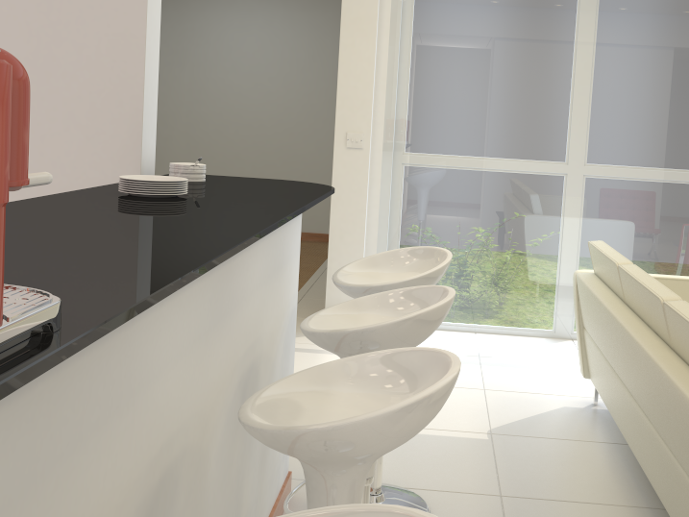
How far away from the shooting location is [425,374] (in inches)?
72.4

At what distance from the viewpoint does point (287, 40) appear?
10.0 metres

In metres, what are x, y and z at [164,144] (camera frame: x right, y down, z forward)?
(-2.18, -1.39, 10.40)

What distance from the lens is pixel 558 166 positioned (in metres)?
5.95

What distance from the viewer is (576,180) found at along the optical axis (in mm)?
5954

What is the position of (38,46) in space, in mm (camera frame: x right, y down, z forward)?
(-1167, -812, 3277)

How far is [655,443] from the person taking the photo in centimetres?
306

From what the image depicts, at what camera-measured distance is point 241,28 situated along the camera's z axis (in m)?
10.1

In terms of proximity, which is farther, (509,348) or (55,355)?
(509,348)

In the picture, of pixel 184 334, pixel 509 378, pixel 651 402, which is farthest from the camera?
pixel 509 378

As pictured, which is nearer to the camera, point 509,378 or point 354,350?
point 354,350

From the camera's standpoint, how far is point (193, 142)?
10356 mm

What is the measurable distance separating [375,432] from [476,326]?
4746mm

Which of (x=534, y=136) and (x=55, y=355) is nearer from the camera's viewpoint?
(x=55, y=355)

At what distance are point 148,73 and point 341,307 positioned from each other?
1313mm

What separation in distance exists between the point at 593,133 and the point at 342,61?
1.85 meters

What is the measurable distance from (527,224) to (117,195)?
3953 millimetres

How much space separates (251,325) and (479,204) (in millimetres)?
3811

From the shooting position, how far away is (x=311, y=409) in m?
1.78

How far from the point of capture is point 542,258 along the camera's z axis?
6081 mm

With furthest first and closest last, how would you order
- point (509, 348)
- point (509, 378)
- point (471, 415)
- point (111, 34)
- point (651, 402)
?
1. point (509, 348)
2. point (509, 378)
3. point (471, 415)
4. point (111, 34)
5. point (651, 402)

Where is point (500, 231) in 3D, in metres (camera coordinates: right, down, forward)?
(1.12, -0.20, 6.09)

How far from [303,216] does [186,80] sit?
216 cm
